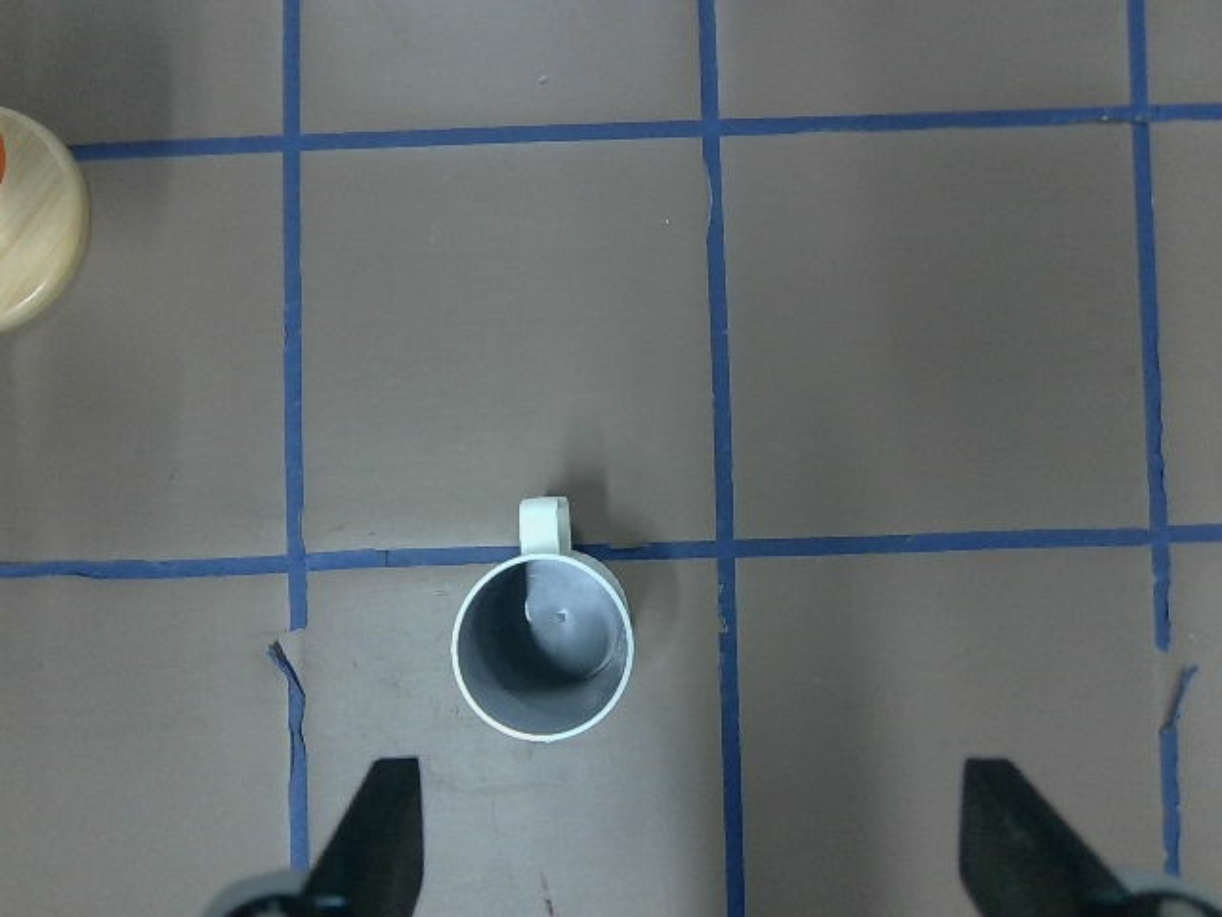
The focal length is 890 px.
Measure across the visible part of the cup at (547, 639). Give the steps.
Physical span: about 8.7 cm
Opposite edges: (496, 727), (593, 560)
Span in pixels = sqrt((593 - 496)^2 + (727 - 560)^2) = 193 px
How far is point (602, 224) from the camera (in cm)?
50.3
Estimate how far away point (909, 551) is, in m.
0.493
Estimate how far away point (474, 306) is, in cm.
50.2
